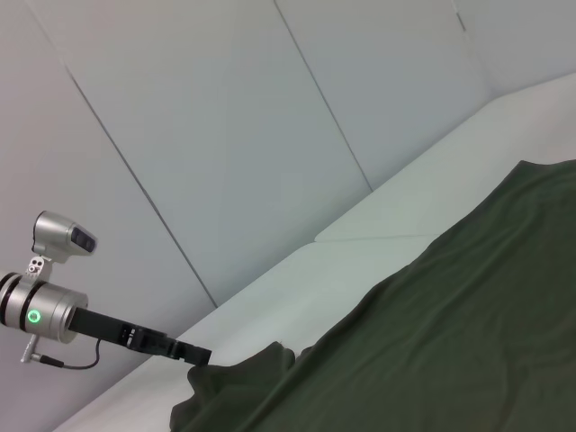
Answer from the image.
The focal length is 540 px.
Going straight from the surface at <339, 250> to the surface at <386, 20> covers 560 millimetres.
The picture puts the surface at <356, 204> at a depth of 1074 millimetres.
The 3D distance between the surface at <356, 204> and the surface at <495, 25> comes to 500 millimetres.
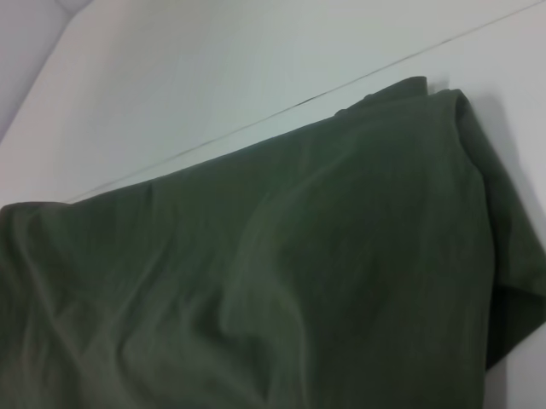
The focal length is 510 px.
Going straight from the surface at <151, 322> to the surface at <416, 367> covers 217 millimetres.
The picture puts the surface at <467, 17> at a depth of 357 millimetres.
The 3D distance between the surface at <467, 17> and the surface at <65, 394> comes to 405 millimetres.
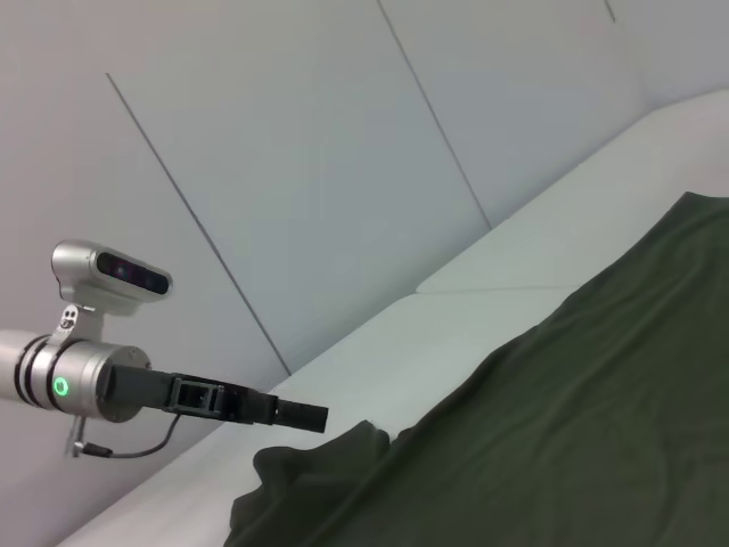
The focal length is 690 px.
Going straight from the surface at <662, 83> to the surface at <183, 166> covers 825 millimetres.
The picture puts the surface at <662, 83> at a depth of 1206 millimetres.
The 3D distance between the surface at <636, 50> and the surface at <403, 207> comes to 525 millimetres.
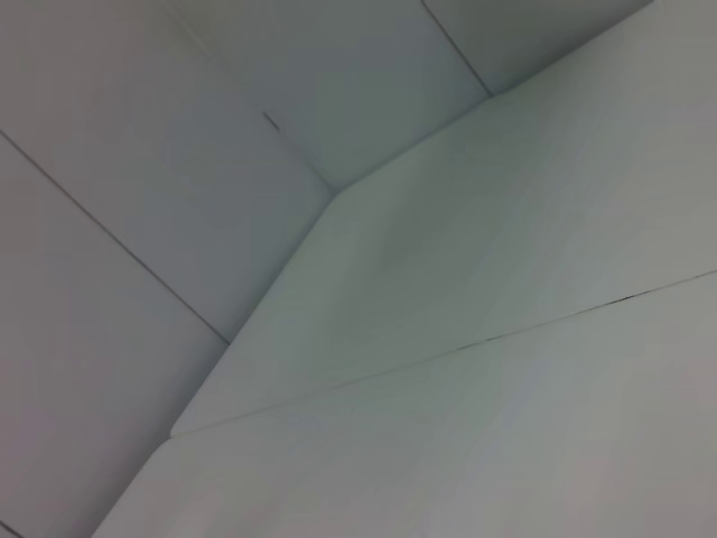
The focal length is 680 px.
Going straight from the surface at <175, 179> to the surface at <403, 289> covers 593 millimetres.
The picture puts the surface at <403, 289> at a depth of 755 millimetres.
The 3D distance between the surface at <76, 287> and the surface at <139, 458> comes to 275 millimetres.
